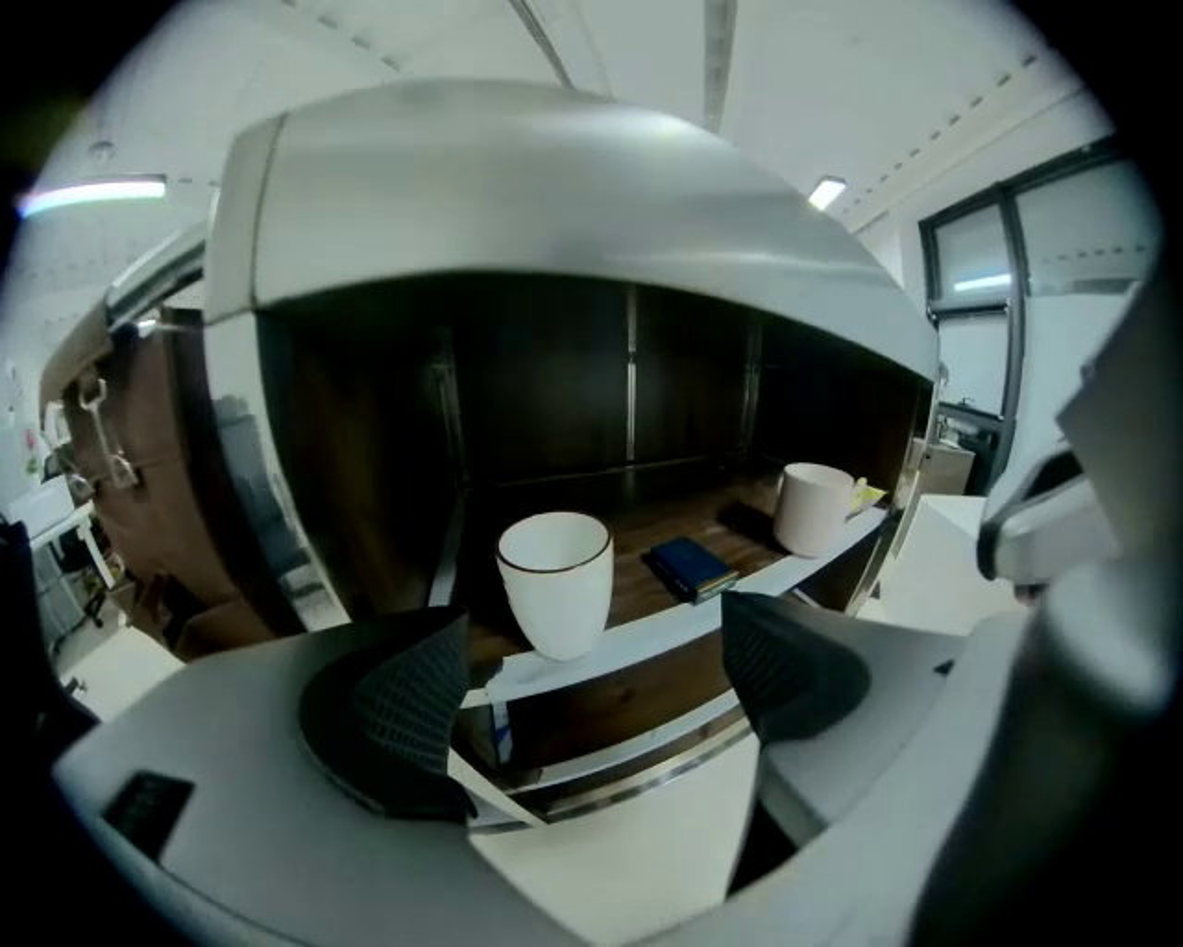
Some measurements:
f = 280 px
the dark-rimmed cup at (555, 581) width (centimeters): 7.1
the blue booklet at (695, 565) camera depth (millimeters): 262
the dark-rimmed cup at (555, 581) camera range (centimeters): 15.7
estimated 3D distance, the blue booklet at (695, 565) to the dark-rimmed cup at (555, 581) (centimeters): 16.5
